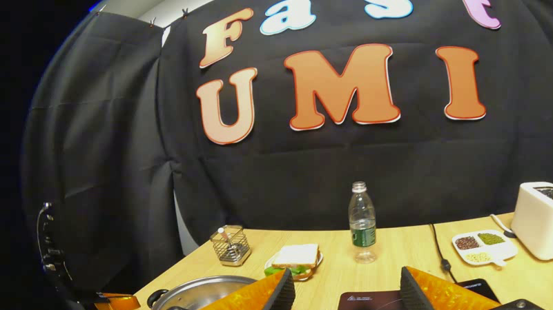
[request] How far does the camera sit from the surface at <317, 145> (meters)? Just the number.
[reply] 0.741
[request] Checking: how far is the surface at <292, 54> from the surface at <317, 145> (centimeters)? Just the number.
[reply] 38.8
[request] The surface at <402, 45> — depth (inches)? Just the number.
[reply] 21.9
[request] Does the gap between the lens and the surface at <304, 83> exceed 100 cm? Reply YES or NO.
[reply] NO.
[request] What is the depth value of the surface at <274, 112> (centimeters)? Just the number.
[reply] 77.6
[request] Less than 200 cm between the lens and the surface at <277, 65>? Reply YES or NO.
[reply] YES.
